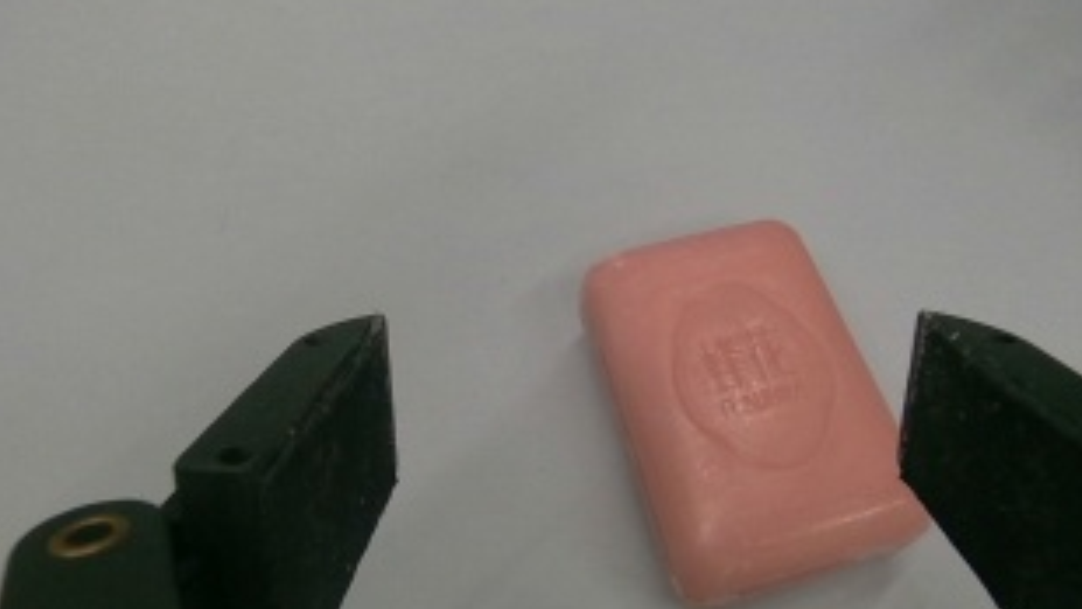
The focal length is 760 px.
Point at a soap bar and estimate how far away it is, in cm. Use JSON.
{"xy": [758, 421], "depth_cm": 15.0}
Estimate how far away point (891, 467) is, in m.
0.147
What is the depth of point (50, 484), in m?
0.173
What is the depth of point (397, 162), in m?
0.220
